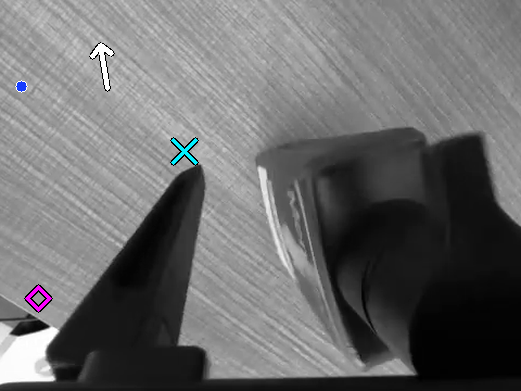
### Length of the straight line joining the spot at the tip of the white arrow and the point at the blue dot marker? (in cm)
4.0 centimeters

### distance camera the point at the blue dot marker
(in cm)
16.6 centimeters

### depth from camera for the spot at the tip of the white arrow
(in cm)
16.4 centimeters

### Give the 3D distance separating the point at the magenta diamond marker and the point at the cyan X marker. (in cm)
10.9 centimeters

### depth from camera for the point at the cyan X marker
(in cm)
17.7 centimeters

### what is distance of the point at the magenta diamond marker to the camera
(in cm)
19.0 centimeters

